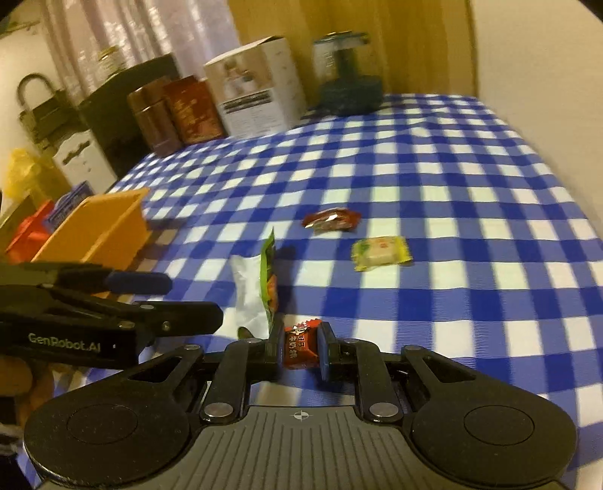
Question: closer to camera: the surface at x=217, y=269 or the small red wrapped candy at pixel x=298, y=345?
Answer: The small red wrapped candy at pixel x=298, y=345.

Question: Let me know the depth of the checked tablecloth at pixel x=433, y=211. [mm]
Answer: About 251 mm.

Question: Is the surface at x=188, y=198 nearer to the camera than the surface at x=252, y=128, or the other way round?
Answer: The surface at x=188, y=198.

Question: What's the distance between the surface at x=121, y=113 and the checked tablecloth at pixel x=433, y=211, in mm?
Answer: About 992 mm.

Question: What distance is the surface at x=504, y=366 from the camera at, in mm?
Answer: About 136 mm.

